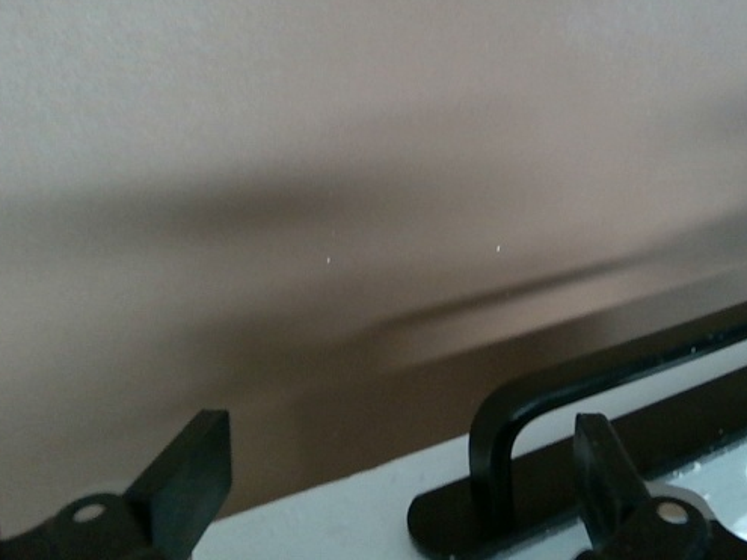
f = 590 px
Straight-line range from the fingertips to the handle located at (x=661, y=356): 8.5 centimeters.
